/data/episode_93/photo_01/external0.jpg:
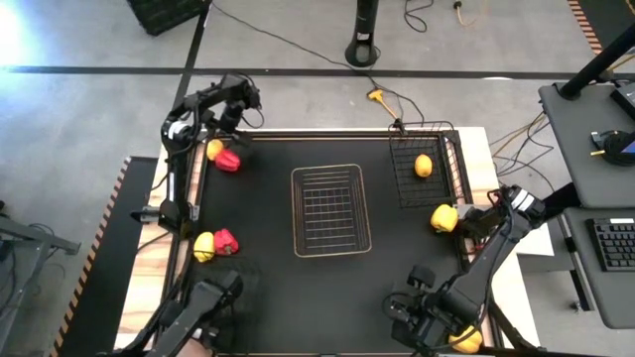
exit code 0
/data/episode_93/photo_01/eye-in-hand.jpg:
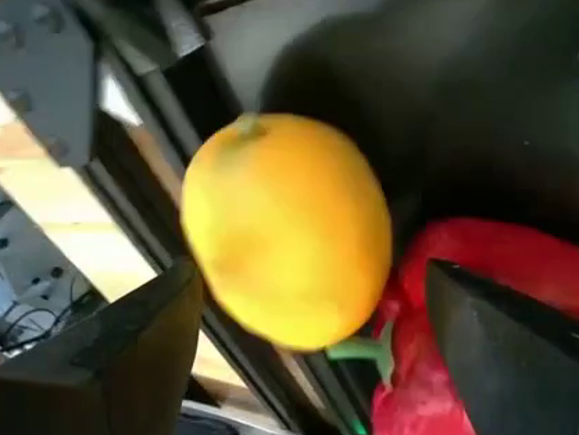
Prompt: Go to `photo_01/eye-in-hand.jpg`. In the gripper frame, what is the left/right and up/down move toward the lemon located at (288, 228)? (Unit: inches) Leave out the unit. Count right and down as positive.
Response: (-0.3, -0.5)

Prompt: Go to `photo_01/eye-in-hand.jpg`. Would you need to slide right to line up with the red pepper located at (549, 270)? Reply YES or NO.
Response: YES

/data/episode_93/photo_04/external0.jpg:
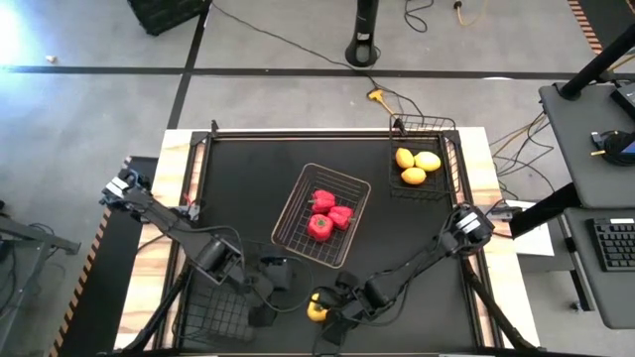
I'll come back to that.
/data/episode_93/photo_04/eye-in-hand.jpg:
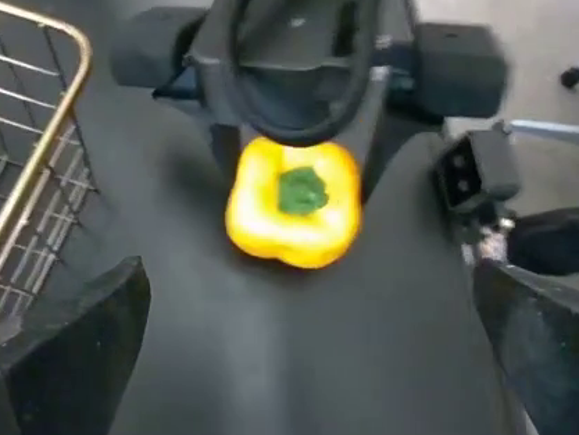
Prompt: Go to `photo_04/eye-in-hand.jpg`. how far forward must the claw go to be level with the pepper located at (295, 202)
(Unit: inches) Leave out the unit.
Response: 5.1

